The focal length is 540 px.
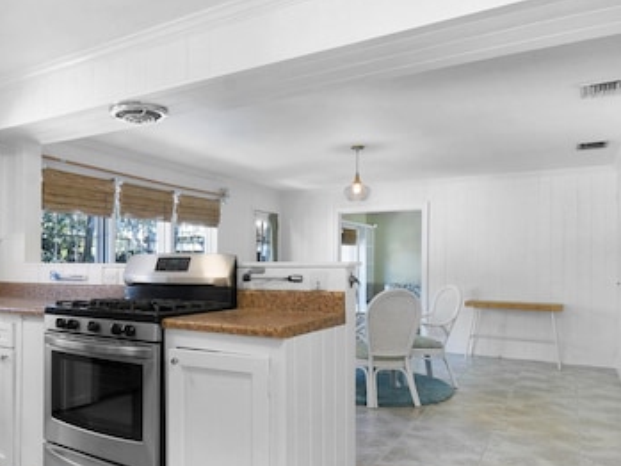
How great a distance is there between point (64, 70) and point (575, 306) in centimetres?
588

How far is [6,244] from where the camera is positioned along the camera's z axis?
3520 mm

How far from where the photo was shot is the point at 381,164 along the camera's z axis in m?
6.29

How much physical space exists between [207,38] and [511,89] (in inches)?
86.2

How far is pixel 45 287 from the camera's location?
10.8 ft

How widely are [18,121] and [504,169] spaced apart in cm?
534

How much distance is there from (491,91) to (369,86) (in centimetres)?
82

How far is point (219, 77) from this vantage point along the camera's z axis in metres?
2.50

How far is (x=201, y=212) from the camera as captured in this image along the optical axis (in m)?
6.51

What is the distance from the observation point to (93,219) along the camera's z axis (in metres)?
5.05

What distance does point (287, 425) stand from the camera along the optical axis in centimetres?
181

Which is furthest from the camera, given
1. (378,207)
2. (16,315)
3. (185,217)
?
(378,207)

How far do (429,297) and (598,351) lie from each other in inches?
72.0

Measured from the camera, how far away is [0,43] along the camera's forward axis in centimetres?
266

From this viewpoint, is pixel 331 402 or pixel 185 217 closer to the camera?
pixel 331 402

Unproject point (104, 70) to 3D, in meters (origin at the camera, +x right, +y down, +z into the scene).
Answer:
(-1.12, -0.88, 2.81)

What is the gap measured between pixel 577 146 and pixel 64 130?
15.0 feet

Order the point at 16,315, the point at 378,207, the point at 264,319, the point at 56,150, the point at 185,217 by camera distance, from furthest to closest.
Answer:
1. the point at 378,207
2. the point at 185,217
3. the point at 56,150
4. the point at 16,315
5. the point at 264,319

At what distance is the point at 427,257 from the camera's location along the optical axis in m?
7.30

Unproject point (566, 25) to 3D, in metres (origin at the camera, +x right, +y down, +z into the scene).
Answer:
(0.89, -0.74, 2.22)

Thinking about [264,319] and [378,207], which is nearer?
[264,319]

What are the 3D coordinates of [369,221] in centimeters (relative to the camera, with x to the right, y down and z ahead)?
(93, -17, 958)

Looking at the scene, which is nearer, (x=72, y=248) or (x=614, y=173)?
(x=72, y=248)
